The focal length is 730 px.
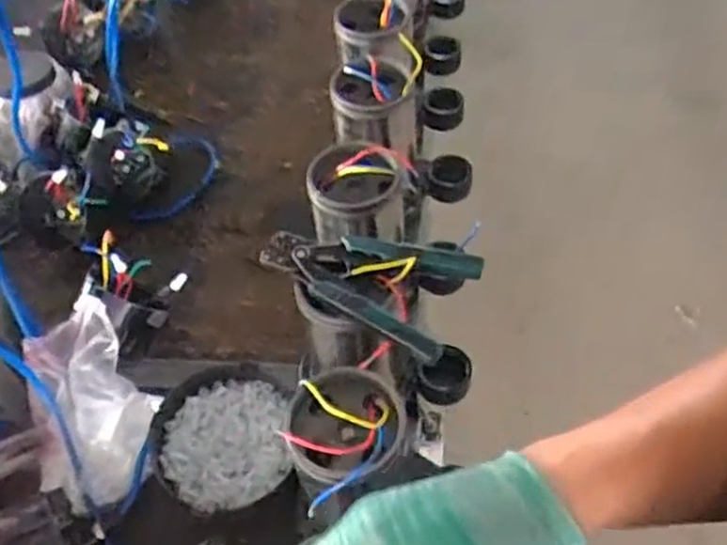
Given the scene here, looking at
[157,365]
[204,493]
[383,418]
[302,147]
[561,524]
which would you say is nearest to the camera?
[561,524]

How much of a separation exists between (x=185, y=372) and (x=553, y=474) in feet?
1.74

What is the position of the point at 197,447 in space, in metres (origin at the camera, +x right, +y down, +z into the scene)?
(-0.159, 0.169, 0.705)

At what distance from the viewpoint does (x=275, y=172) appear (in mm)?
962

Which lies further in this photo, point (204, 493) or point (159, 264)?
point (159, 264)

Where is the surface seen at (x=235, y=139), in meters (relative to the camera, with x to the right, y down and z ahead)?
(-0.177, -0.184, 1.010)

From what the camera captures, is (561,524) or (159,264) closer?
(561,524)

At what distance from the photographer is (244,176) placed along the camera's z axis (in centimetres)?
96.0

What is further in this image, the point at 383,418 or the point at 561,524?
the point at 383,418

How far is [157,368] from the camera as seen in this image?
79.8 cm

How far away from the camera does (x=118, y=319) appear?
0.73m

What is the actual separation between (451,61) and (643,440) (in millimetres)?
755

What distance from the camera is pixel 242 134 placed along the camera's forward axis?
1.02 m

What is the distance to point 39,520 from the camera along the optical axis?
0.61 m

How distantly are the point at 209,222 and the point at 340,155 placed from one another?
279 mm

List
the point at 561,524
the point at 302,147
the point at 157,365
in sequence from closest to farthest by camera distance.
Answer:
the point at 561,524 → the point at 157,365 → the point at 302,147

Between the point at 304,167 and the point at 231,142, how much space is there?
119mm

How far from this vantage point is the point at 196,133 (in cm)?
102.7

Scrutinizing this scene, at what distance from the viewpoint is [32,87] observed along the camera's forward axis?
97.1 centimetres

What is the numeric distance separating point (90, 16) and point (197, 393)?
0.62 metres

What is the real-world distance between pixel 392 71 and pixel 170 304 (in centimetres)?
36.2

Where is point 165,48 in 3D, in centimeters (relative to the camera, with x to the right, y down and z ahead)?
(-30.4, -34.5, 112.6)

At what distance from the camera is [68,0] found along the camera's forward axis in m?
1.04
